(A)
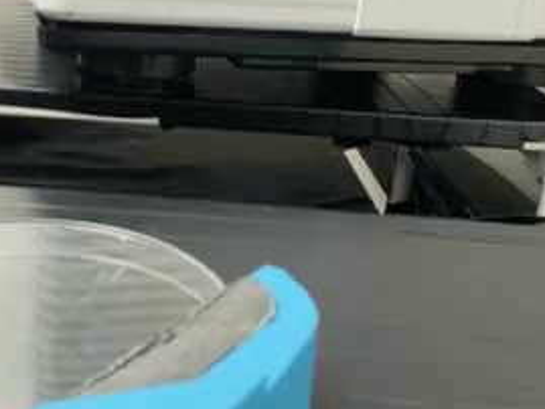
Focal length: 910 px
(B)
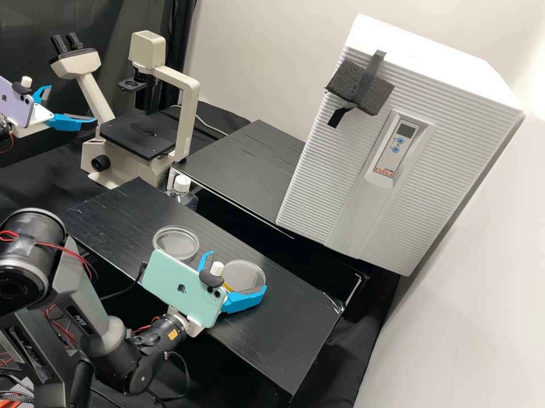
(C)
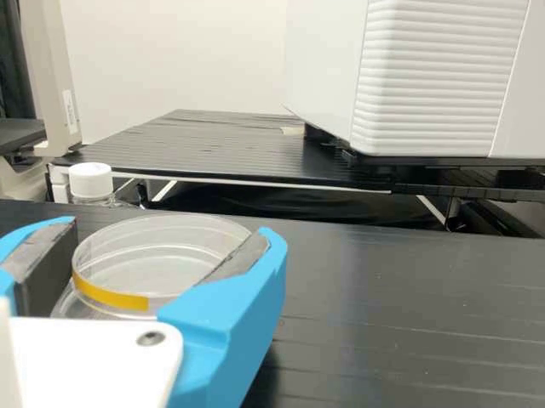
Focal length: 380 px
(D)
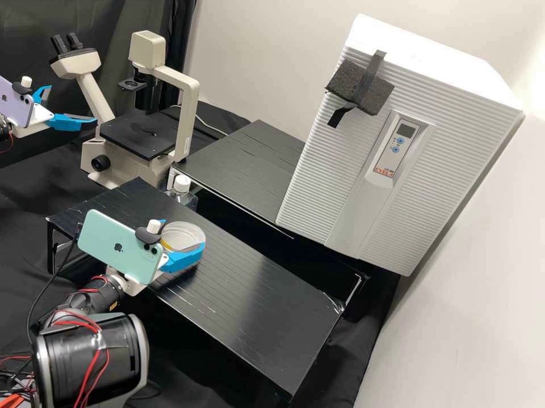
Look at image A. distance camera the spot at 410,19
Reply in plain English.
It's about 409 millimeters away.
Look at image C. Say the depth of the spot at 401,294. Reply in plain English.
Approximately 235 millimeters.
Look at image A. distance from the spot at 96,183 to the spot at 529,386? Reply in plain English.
My estimate is 672 millimeters.
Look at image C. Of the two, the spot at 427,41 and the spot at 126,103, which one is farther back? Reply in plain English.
The spot at 126,103 is more distant.
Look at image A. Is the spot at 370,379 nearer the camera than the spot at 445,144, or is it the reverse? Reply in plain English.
Going with the spot at 370,379.
